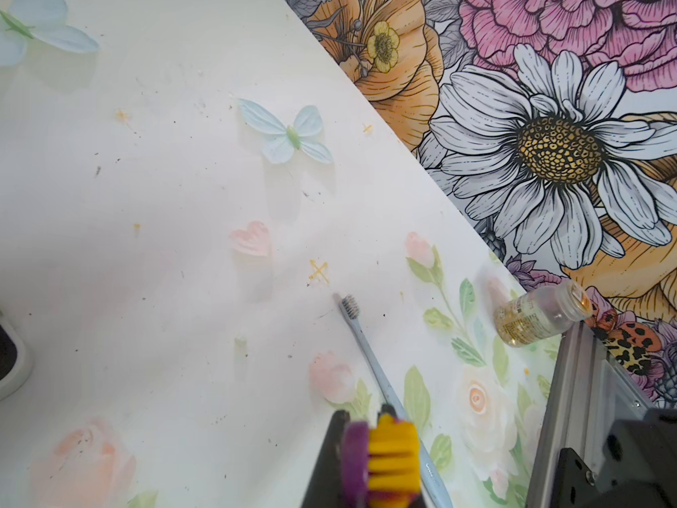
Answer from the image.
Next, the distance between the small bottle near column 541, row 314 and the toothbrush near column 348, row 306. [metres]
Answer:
0.224
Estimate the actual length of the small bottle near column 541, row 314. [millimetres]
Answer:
104
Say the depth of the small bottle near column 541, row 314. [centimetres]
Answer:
38.1
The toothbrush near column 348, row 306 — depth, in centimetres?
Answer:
31.3
